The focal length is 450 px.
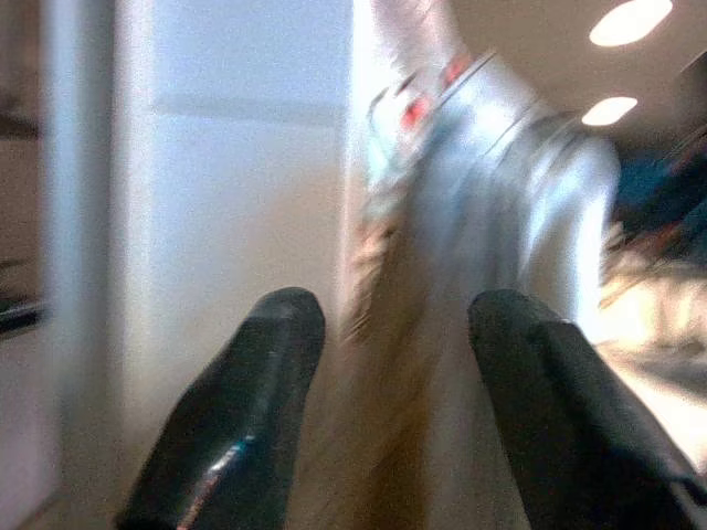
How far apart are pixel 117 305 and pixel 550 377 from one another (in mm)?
301

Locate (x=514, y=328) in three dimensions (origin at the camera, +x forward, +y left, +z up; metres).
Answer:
(0.081, -0.028, -0.012)

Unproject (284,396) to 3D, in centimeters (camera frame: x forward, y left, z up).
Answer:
(6.6, 1.1, -1.9)

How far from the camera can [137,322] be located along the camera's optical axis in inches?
12.07

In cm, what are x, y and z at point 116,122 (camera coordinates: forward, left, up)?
(29.1, 15.7, 9.3)

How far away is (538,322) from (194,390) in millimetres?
56

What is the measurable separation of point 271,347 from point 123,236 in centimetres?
26.8

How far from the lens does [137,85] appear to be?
298mm

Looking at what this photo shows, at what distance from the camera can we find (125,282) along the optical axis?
30.1 cm

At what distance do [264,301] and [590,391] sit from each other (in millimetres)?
58

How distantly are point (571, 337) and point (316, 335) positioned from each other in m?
0.048

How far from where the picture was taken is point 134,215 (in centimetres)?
29.9

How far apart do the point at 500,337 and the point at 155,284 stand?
27.8 cm

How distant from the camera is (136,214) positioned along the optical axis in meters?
0.300

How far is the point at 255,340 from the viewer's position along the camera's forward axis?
73 millimetres

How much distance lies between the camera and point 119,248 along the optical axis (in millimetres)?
296

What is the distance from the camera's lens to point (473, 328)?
10.0 cm

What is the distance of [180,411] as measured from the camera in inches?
2.42
